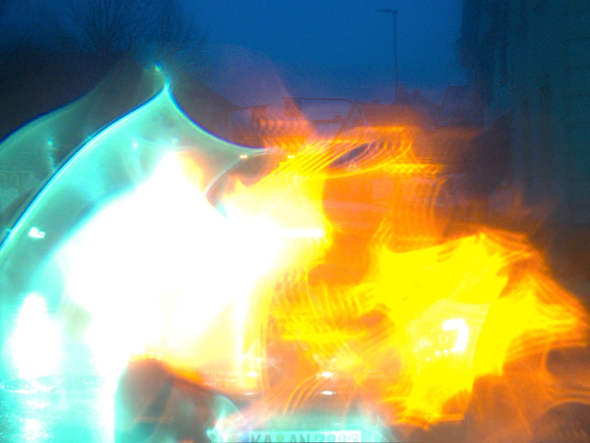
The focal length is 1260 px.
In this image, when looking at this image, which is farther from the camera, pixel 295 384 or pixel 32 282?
pixel 32 282

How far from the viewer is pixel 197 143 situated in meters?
72.8

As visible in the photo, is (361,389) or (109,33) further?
(109,33)

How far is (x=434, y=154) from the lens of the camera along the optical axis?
209 ft

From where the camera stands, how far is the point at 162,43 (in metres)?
48.6

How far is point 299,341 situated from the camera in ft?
17.1

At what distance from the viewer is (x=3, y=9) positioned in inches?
1122

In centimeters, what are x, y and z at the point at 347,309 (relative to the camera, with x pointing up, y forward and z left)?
(-36, 521, -22)

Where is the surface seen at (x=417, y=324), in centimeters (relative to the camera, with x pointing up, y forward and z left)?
(-43, 527, -51)

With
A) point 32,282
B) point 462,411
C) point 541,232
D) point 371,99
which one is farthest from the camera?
point 371,99

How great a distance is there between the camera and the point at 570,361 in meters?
11.0

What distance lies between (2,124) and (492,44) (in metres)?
12.1

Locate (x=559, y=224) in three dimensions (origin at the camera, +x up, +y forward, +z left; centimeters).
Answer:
(-4, 1952, -409)

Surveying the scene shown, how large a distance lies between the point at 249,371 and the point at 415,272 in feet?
2.69

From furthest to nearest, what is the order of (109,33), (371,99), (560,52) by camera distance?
(371,99) > (109,33) > (560,52)

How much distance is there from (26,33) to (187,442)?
25144mm

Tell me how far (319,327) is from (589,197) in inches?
488

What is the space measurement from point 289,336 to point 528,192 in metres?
19.1

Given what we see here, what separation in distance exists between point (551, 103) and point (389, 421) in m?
15.6

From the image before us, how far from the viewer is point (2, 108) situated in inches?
1199

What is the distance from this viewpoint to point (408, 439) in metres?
5.18

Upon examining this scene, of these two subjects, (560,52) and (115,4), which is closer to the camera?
(560,52)

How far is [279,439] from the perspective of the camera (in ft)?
16.8
